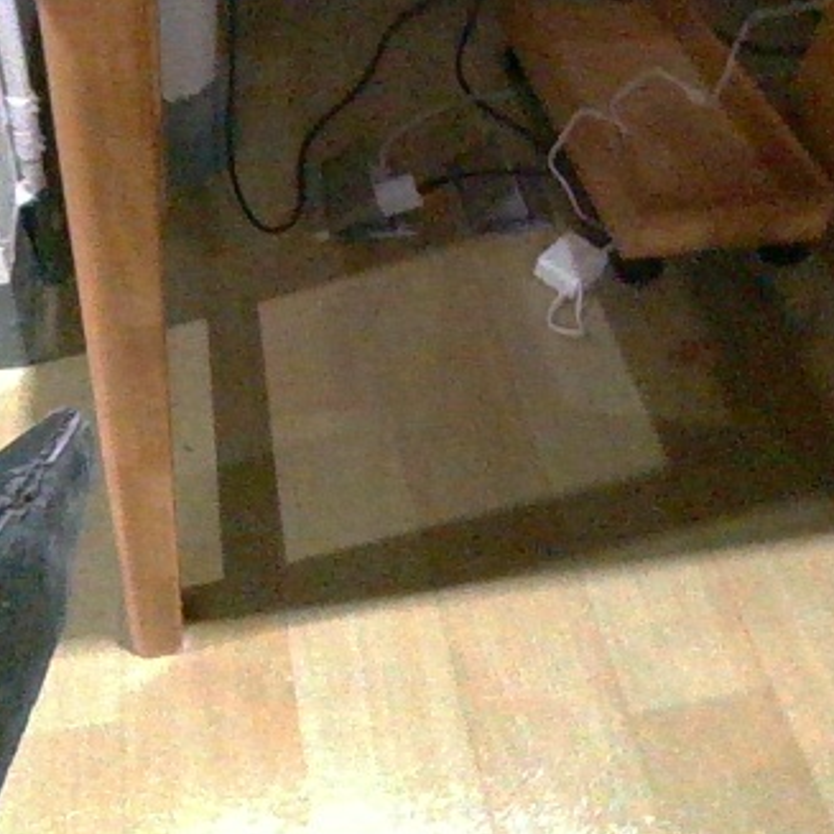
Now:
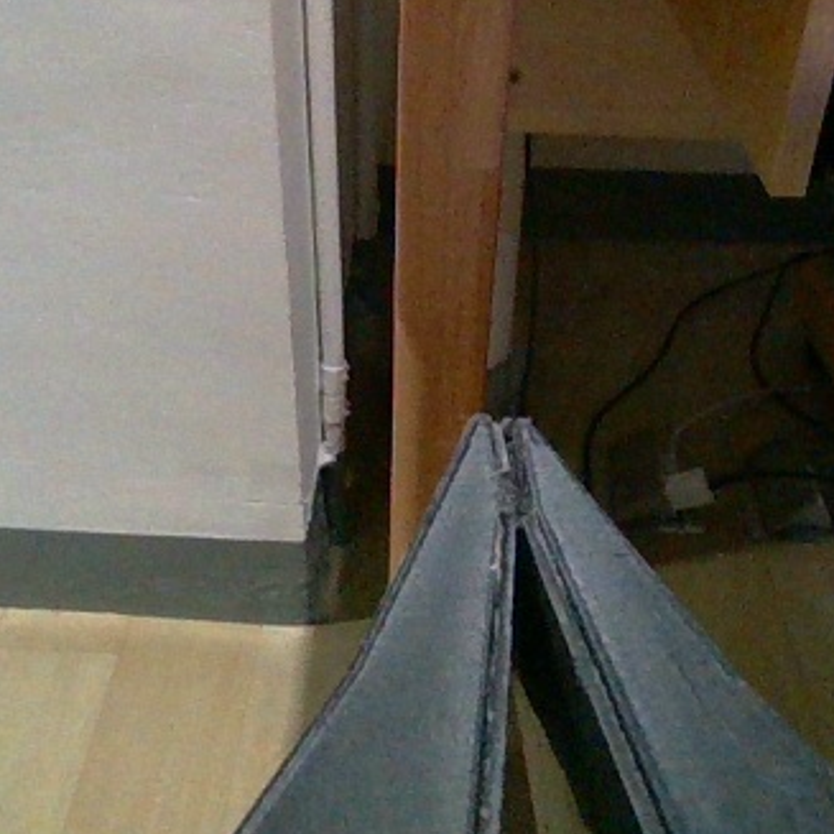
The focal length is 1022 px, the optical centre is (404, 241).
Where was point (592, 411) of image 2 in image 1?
[305, 131]
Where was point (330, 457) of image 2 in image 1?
[30, 196]
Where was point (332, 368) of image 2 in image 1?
[19, 100]
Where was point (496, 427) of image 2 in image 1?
on the gripper
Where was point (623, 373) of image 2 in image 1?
[332, 91]
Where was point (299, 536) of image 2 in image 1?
[3, 278]
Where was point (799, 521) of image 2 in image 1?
[500, 215]
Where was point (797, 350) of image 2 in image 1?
[497, 58]
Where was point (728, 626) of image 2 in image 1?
[438, 315]
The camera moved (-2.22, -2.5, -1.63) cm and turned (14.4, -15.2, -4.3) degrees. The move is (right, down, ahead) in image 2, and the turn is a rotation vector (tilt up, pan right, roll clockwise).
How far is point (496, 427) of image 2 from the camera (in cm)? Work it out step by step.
Match in image 1: it moves with the camera, so can't triangulate
Depth by eye ≈ 9.7 cm
